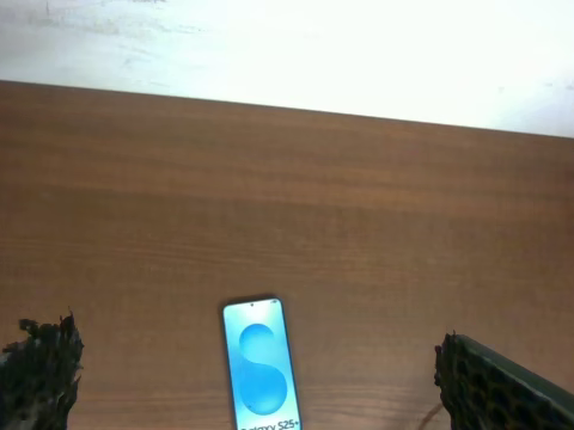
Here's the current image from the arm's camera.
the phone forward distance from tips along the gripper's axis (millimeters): 245
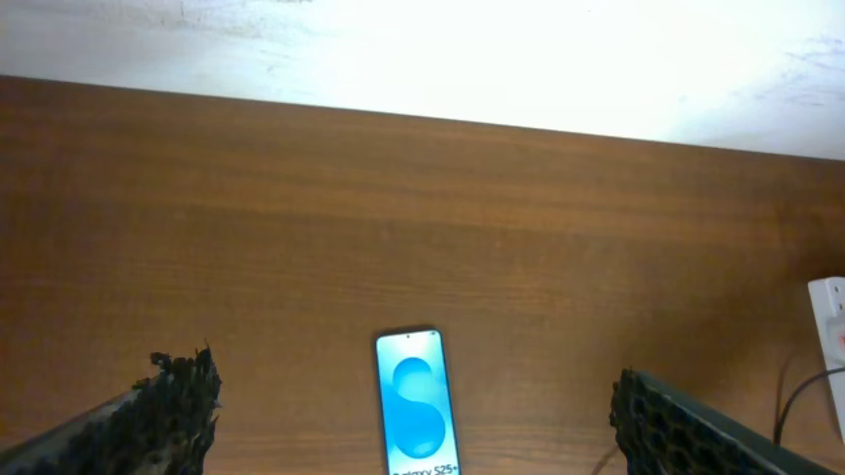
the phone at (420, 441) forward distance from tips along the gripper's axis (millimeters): 238
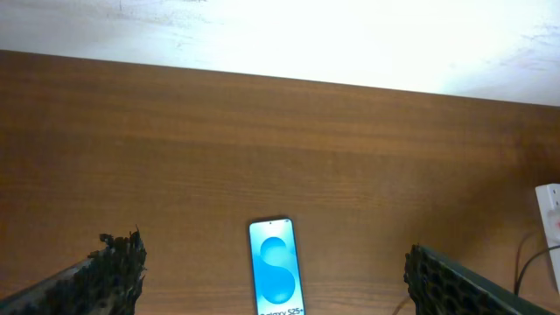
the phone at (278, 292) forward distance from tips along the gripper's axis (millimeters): 238
